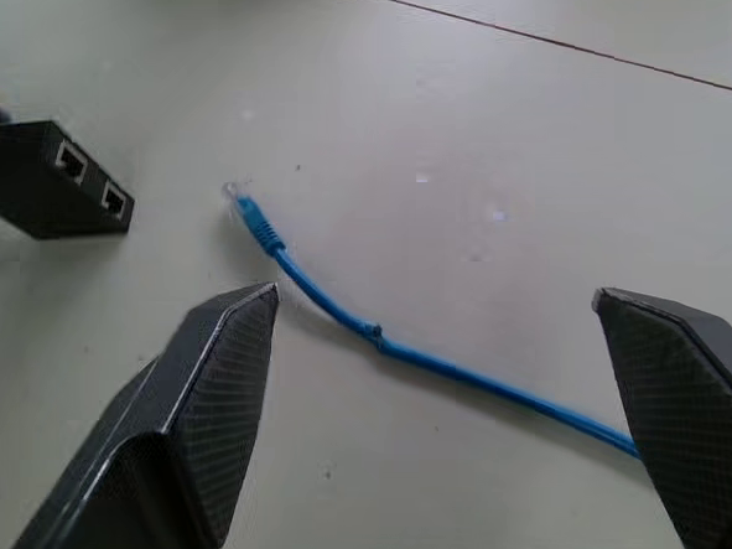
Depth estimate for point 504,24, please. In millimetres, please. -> It's roughly 262 millimetres from the lens.
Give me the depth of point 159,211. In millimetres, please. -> Roughly 226 millimetres from the viewpoint.
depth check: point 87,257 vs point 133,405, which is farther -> Point 87,257 is the more distant one.
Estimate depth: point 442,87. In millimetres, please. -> 247 millimetres or so.
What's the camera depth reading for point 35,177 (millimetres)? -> The camera is 194 millimetres from point 35,177.
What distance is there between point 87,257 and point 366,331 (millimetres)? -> I get 135 millimetres.
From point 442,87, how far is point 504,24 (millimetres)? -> About 56 millimetres, straight-line.
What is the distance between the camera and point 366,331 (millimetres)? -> It's 177 millimetres away.
